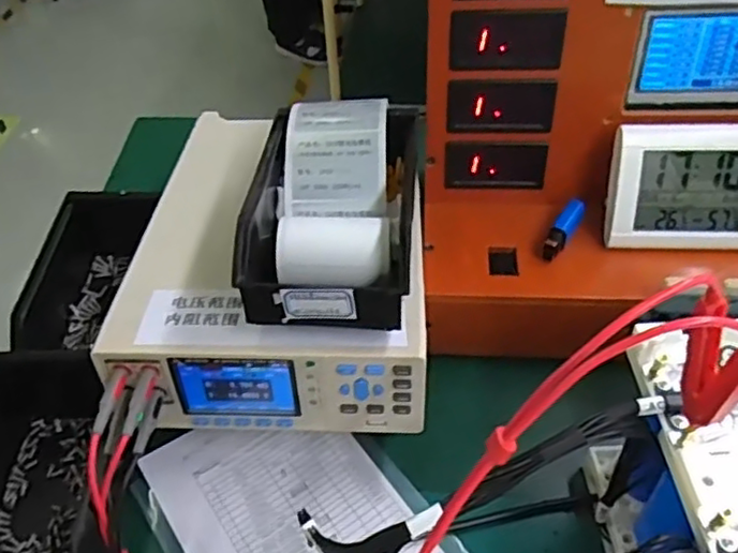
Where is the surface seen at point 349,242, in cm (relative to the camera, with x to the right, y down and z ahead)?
(-1.3, -2.1, 42.8)

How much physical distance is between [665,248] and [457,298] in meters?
0.161

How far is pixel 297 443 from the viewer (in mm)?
519

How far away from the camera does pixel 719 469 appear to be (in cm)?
33.8

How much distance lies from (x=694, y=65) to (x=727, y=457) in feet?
0.940

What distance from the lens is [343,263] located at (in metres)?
0.427

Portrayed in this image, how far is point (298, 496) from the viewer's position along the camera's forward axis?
493 millimetres

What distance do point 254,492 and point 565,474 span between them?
227 millimetres

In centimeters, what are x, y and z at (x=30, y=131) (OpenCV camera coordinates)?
(-113.6, -48.8, 223.7)

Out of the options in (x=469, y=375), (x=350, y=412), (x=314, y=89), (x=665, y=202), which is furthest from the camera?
(x=314, y=89)

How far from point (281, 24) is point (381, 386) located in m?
2.116

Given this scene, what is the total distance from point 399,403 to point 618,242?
0.211 metres

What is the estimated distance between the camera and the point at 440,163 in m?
0.549

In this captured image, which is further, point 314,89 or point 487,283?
point 314,89

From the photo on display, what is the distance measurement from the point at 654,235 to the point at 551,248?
7.6 cm

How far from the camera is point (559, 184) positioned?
1.801 feet

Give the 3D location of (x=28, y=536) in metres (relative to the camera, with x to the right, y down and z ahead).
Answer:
(-0.244, 0.186, 0.477)

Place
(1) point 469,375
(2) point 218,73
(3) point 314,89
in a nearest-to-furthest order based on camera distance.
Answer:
(1) point 469,375, (3) point 314,89, (2) point 218,73

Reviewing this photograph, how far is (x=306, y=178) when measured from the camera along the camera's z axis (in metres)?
0.470

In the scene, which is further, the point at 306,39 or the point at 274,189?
the point at 306,39

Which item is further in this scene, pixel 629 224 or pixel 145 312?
pixel 629 224

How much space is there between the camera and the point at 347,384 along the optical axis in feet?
1.429

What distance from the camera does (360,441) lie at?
518 millimetres
